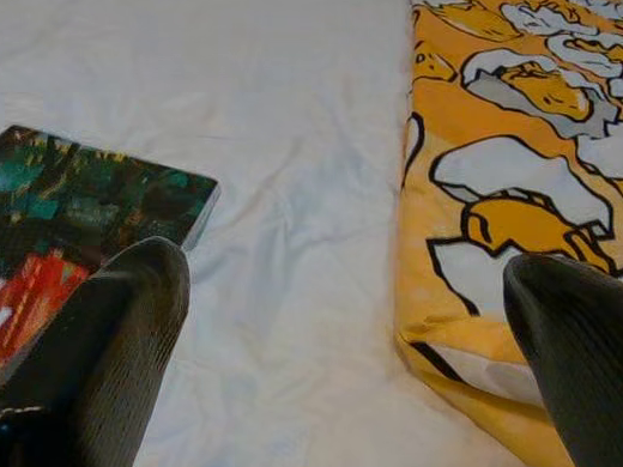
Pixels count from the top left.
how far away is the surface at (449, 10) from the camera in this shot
70.8cm.

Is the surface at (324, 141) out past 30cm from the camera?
Yes.

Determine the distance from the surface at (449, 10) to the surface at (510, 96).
26.8cm.

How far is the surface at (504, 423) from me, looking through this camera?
22.8cm.

